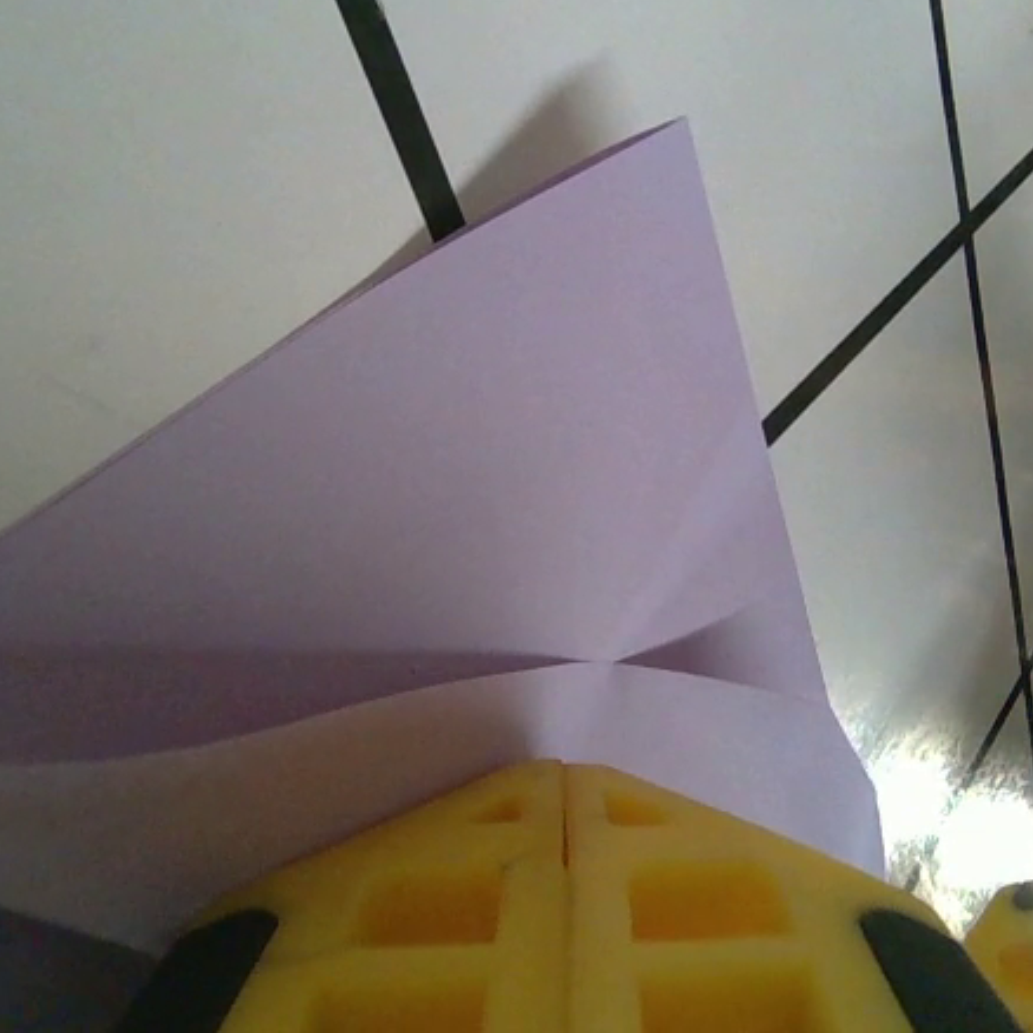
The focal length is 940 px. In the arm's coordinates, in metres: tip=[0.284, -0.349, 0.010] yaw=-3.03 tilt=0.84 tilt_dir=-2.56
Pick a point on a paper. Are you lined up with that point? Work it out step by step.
Paper: pixel (465, 536)
Spot straight below the gripper: (545, 809)
Gap right in the picture ≈ -0.012 m
Gap up in the picture ≈ 0.029 m
Picture right, in the arm's axes = (cos(yaw), sin(yaw)) = (cos(-3.03), sin(-3.03)) = (-0.994, -0.111)
Picture up, in the arm's axes = (-sin(yaw), cos(yaw)) = (0.111, -0.994)
Move = gap right × picture right + gap up × picture up = -0.012 × (-0.994, -0.111) + 0.029 × (0.111, -0.994) = (0.015, -0.027) m
Goal = tip + move = (0.284, -0.349) + (0.015, -0.027) = (0.299, -0.376) m
Length of the move = √(0.015² + (-0.027)²) = 0.031 m
Lined up (within 0.02 m)? 0.031 ≥ 0.02, so no
